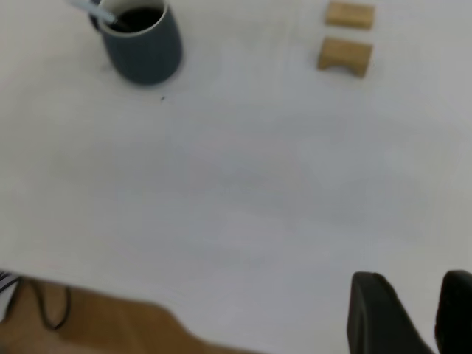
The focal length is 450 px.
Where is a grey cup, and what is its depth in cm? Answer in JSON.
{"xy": [141, 43], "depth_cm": 50.6}
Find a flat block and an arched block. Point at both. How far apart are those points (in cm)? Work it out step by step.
Flat block: at (350, 15), depth ≈ 59.8 cm
Arched block: at (344, 57), depth ≈ 54.9 cm
Difference across the image ≈ 7.1 cm
Depth difference = 59.8 - 54.9 = 4.9 cm
Distance = sqrt(difference across the image^2 + depth difference^2) = sqrt(7.1^2 + 4.9^2) = 8.6 cm
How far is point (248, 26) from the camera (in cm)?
61.3
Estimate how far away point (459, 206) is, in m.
0.492
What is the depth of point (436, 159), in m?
0.517
